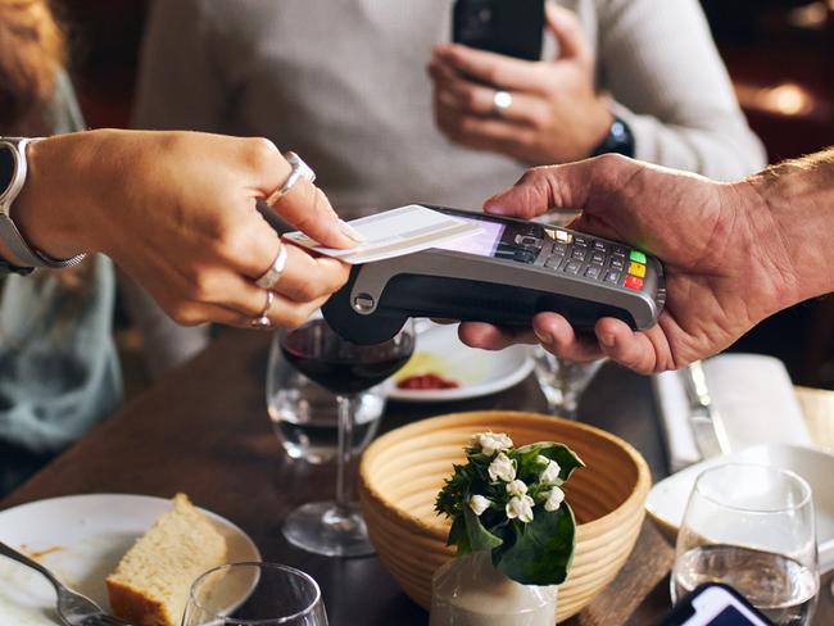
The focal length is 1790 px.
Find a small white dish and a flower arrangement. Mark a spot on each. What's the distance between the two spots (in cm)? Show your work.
Small white dish: at (459, 367), depth ≈ 122.7 cm
Flower arrangement: at (513, 507), depth ≈ 79.6 cm
Offset in the image plane ≈ 5.1 cm
Depth offset = 122.7 − 79.6 = 43.1 cm
Straight-line distance = √(offset in the image plane² + depth offset²) = √(5.1² + 43.1²) = 43.4 cm
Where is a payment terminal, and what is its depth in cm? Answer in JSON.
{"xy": [502, 282], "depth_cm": 90.9}
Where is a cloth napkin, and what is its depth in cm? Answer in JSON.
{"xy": [735, 406], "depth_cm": 116.9}
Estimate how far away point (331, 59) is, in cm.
158.9
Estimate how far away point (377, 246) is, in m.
0.874
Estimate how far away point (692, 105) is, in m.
1.588
